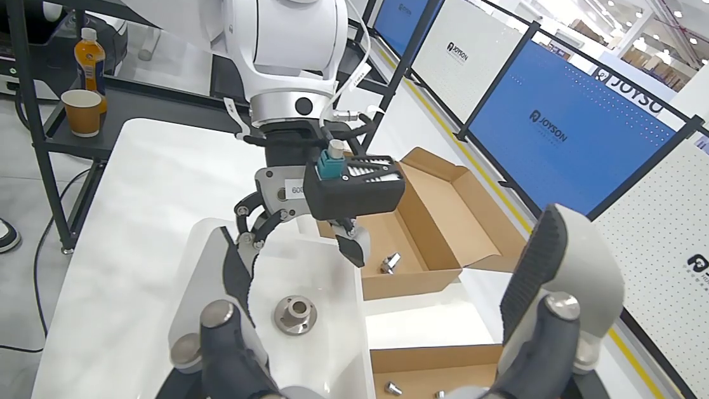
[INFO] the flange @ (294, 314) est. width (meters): 0.053
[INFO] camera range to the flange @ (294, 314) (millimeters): 380
